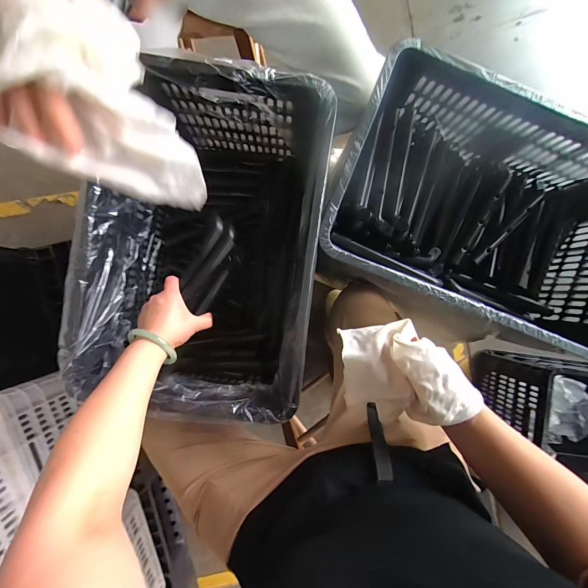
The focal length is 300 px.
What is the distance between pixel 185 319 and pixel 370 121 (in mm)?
426

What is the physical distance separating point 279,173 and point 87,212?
0.410m

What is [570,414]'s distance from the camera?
976mm

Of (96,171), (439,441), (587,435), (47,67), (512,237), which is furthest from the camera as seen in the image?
(587,435)

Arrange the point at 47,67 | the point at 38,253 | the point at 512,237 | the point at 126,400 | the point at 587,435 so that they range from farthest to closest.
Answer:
the point at 587,435 → the point at 38,253 → the point at 512,237 → the point at 126,400 → the point at 47,67

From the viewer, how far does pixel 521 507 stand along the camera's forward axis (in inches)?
13.23

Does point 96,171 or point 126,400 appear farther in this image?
point 126,400

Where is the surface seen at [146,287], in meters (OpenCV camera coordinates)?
(-0.319, -0.015, 0.644)

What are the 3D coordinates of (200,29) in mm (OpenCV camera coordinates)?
(-170, -482, 541)

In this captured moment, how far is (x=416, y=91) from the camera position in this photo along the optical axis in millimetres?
541

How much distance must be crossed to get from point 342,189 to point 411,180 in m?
0.213

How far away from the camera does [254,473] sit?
47.3cm

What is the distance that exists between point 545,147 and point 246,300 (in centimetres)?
65.4

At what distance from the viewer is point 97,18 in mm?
244

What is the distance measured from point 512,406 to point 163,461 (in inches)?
37.99

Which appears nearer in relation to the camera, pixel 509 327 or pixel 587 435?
pixel 509 327

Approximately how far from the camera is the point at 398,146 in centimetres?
56.7

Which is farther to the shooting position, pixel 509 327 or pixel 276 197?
pixel 276 197

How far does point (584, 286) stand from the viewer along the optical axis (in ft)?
1.885

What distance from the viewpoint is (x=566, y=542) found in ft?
1.012

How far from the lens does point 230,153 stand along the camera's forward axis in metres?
0.704

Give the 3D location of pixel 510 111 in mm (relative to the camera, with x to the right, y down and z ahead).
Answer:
(380, -320, 521)

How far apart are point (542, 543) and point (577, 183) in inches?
25.89
